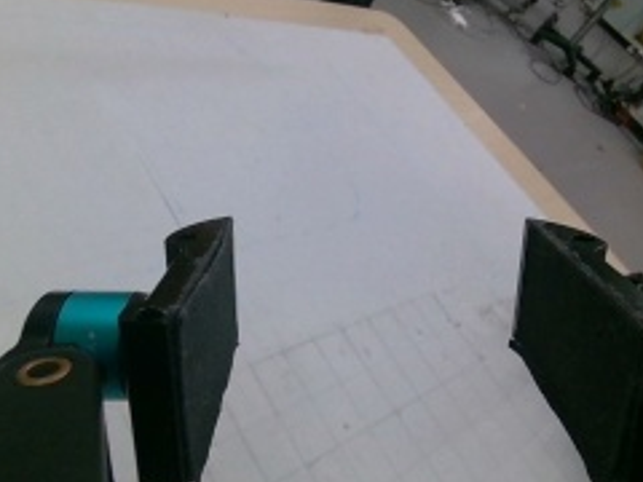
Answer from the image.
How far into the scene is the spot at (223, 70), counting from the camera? about 391 mm
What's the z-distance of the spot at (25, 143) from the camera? about 269 mm
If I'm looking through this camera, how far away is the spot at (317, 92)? about 435 mm
